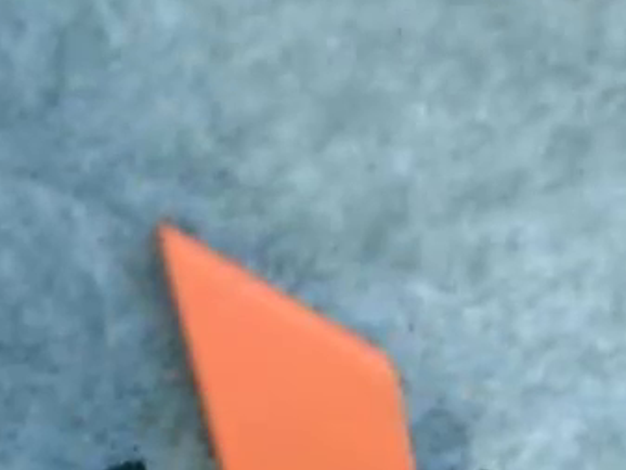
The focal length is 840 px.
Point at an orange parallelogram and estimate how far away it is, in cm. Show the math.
Location: (303, 415)
Endpoints: (221, 466), (404, 417)
Size in the image = √((404 - 221)² + (466 - 417)²) = 189 px
Actual size ≈ 2.5 cm
Depth = focal length · actual size / size in the image = 840 · 2.5 / 189 = 11.1 cm
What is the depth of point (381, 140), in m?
0.110
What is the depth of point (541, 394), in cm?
12.2
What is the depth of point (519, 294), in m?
0.118
